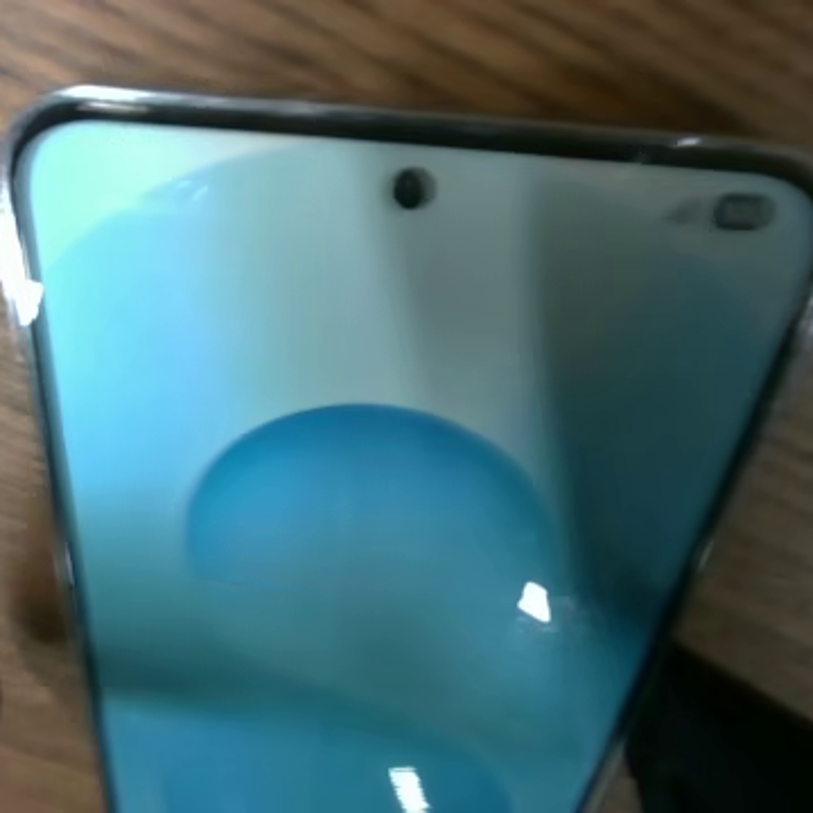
How far left or right, up or down, and forward or back must the fingertips move to reach the phone at column 418, row 335?
(a) 0.011 metres right; 0.048 metres down; 0.006 metres back
(b) 0.011 metres right; 0.048 metres up; 0.006 metres back
b

